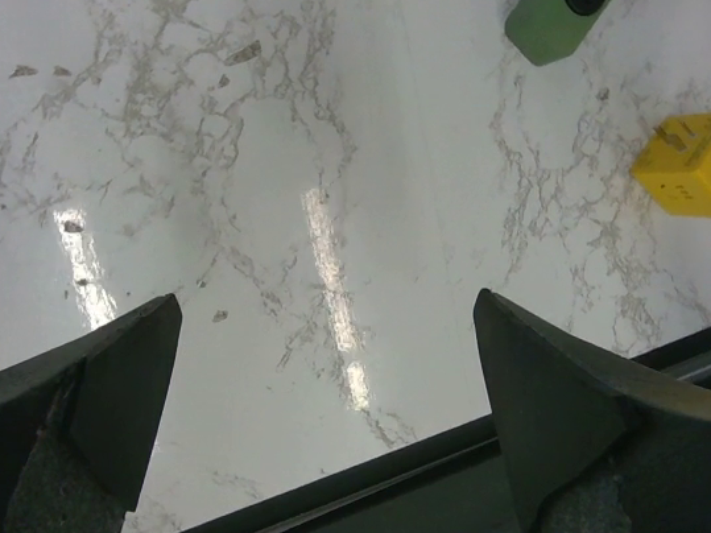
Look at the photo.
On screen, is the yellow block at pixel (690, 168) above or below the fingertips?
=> above
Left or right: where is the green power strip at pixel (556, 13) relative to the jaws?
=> right
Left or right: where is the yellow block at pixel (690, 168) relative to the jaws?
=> right
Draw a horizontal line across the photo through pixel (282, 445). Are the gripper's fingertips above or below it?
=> above
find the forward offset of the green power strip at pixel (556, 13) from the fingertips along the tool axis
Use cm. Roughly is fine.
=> 26 cm
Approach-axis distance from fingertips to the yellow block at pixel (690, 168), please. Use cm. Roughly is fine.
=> 20 cm
